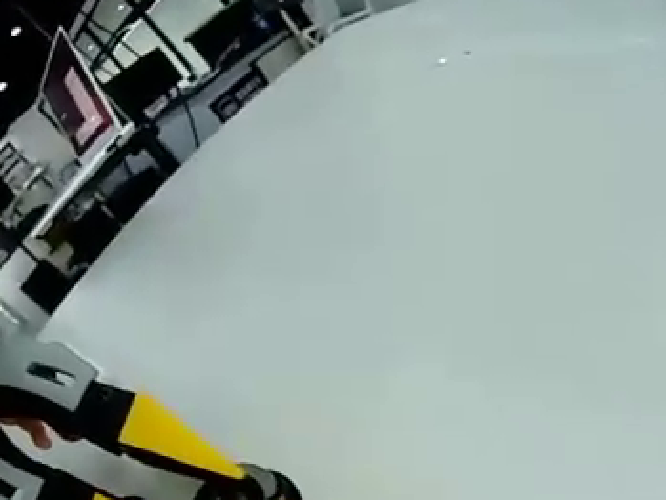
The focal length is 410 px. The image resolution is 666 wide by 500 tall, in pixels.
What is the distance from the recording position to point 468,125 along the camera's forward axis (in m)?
0.280

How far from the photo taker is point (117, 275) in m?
0.422

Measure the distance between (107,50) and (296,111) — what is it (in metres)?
3.825

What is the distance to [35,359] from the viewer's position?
12.7cm

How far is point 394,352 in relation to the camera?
0.165m

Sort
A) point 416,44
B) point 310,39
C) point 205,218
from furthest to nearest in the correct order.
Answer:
point 310,39 → point 416,44 → point 205,218

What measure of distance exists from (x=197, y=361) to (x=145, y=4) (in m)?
3.890

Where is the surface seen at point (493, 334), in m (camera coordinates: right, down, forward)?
(0.064, 0.031, 0.148)

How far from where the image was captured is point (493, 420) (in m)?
0.122

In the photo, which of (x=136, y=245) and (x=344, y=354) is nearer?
(x=344, y=354)

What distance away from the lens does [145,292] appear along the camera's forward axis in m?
0.337

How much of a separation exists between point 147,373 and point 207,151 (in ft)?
1.538

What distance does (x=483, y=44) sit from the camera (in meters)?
0.407

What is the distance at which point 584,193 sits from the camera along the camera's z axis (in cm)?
17.7

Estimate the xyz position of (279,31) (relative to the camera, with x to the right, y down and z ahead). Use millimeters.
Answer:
(-250, -1279, 2084)

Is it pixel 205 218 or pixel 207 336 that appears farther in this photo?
pixel 205 218

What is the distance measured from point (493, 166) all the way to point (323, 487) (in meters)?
0.197

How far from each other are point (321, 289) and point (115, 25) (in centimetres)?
411.0

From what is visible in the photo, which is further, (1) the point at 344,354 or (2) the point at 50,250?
(2) the point at 50,250

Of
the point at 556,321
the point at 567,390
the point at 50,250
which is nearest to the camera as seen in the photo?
the point at 567,390

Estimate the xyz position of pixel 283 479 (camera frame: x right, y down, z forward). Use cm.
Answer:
(-1.5, 8.0, 12.4)

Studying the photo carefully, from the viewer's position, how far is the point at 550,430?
10.9cm

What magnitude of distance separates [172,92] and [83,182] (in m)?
2.045
